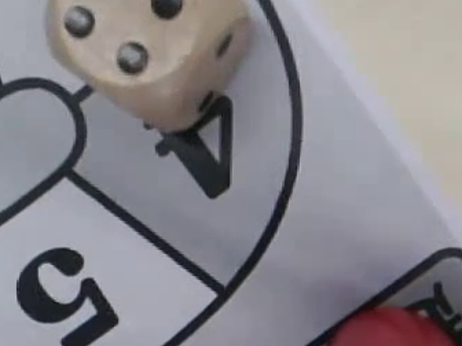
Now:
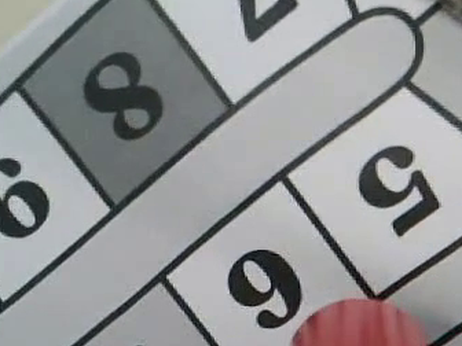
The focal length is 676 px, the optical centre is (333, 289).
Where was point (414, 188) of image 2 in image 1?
[86, 300]
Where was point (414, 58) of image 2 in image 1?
[75, 141]
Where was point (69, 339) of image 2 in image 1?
out of view
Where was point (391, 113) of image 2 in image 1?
[51, 207]
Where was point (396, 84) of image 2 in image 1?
[56, 172]
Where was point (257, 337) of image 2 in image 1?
out of view
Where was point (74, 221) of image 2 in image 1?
out of view
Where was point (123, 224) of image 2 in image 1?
out of view
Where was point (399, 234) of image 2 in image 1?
out of view
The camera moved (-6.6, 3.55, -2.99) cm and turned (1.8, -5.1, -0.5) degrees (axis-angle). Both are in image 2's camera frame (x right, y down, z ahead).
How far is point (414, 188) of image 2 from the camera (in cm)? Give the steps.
Same point in image 1: (86, 300)
Lens distortion: small
Corrected for the turn = (86, 300) rotated by (-1.8, 5.1, 0.5) degrees = (152, 319)
Disparity in x = 152 - 414 = -262 px
Pixels from centre = 152 - 333 = -181 px
Depth = (focal length × move right - pixels from centre × move ahead) / disparity = (676 × (-6.6) - (-181) × (-2.99)) / (-262) = (-4461.6 - 541.19) / (-262) = -5002.79 / (-262) = 19.1 cm
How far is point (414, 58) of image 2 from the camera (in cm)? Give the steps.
Same point in image 1: (75, 141)
Lens distortion: small
Corrected for the turn = (75, 141) rotated by (-1.8, 5.1, 0.5) degrees = (144, 165)
Disparity in x = 144 - 414 = -270 px
Pixels from centre = 144 - 333 = -189 px
Depth = (focal length × move right - pixels from centre × move ahead) / disparity = (676 × (-6.6) - (-189) × (-2.99)) / (-270) = (-4461.6 - 565.11) / (-270) = -5026.71 / (-270) = 18.6 cm
